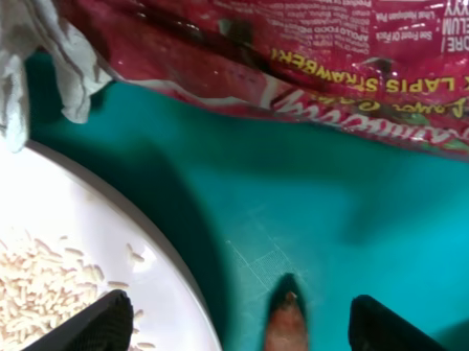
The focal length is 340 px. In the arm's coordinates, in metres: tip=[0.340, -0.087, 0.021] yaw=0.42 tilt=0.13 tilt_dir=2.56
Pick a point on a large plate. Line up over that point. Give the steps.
Large plate: pixel (25, 189)
Going straight down, the gripper lands at: (244, 261)
Gap right in the picture: about -0.071 m
Gap up in the picture: about 0.026 m
Picture right, in the arm's axes = (cos(yaw), sin(yaw)) = (cos(0.42), sin(0.42)) = (0.913, 0.408)
Picture up, in the arm's axes = (-sin(yaw), cos(yaw)) = (-0.408, 0.913)
Move = gap right * picture right + gap up * picture up = -0.071 * (0.913, 0.408) + 0.026 * (-0.408, 0.913) = (-0.075, -0.005) m
Target = tip + move = (0.340, -0.087) + (-0.075, -0.005) = (0.265, -0.092) m
Distance to move = sqrt((-0.075)^2 + (-0.005)^2) = 0.075 m
Lined up to begin with (within 0.02 m)? 0.075 >= 0.02, so no
